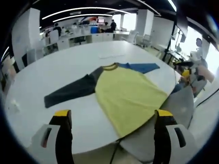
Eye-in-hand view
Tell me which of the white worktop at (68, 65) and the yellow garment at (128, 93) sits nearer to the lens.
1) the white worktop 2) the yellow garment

2)

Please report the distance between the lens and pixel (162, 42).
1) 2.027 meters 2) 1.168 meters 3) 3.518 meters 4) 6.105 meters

3)

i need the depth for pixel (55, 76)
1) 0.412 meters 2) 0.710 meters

1)

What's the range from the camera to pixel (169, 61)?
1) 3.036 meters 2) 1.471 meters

2)

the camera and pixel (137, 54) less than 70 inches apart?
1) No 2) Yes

2)

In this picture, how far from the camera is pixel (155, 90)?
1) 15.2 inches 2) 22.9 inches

1)

